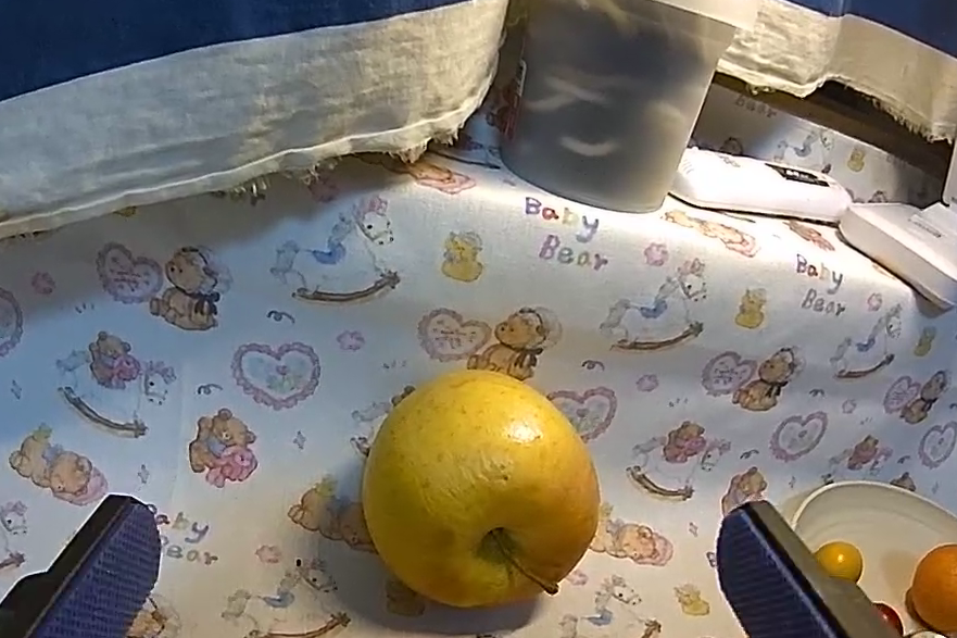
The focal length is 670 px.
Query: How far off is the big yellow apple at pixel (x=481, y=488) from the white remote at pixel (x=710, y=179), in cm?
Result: approx. 19 cm
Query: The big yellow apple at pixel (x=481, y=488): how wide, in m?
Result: approx. 0.08 m
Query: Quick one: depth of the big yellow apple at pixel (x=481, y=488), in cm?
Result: approx. 21 cm
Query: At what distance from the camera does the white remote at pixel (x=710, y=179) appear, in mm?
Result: approx. 295 mm
